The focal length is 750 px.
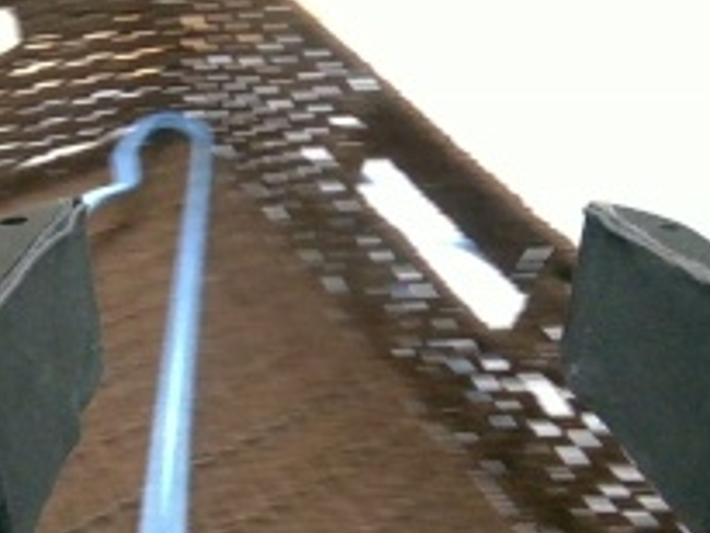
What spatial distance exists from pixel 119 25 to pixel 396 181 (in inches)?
6.64

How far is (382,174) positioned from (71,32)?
167mm

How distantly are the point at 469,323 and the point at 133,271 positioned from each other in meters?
0.155

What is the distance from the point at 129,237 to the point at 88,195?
0.031 m

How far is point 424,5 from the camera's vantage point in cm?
54.1

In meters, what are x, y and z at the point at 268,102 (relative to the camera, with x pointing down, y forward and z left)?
(-0.070, 0.326, 0.038)

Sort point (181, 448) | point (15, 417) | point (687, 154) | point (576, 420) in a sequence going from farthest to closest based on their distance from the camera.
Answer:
1. point (687, 154)
2. point (181, 448)
3. point (576, 420)
4. point (15, 417)

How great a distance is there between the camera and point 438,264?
26.5cm

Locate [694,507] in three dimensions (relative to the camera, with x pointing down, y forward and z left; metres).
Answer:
(0.029, 0.091, -0.040)

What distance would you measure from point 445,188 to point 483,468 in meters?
0.111

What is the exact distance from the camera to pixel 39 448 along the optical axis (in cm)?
8.7

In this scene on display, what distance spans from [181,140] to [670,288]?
33.4 cm

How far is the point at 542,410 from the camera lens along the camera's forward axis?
246mm

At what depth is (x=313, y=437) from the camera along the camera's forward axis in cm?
28.8

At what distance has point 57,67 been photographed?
13.32 inches

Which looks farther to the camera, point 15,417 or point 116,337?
point 116,337

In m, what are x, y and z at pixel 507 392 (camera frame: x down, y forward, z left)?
(0.043, 0.257, -0.051)

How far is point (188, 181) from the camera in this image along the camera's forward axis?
37.5 cm

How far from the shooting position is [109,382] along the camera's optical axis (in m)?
0.289

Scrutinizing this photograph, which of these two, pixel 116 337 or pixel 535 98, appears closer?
pixel 116 337

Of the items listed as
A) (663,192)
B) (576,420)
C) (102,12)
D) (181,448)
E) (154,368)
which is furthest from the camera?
(663,192)

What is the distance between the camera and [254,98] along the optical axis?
0.335 meters

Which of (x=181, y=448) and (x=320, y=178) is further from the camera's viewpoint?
(x=320, y=178)
